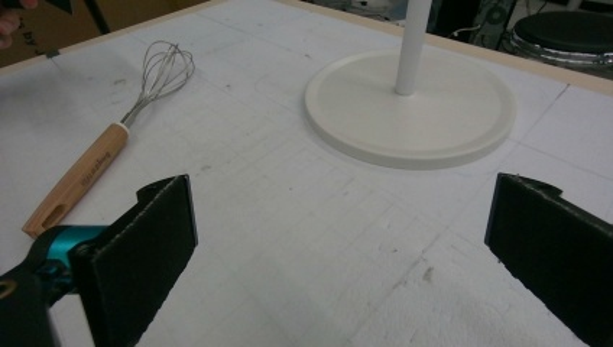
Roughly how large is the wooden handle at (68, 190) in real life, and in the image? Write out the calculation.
True size ≈ 12.1 cm
Edges: (30, 234), (125, 127)
Apparent size = √((125 - 30)² + (234 - 127)²) = 143 px
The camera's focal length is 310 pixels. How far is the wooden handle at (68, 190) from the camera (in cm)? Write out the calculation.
Distance from the camera = focal length · true size / apparent size = 310 · 12.1 / 143 = 26.2 cm
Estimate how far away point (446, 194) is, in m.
0.23
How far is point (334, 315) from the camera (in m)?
0.18
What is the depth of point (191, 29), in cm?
54.0
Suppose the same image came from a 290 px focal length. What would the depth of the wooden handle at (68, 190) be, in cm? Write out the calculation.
Distance from the camera = focal length · true size / apparent size = 290 · 12.1 / 143 = 24.5 cm
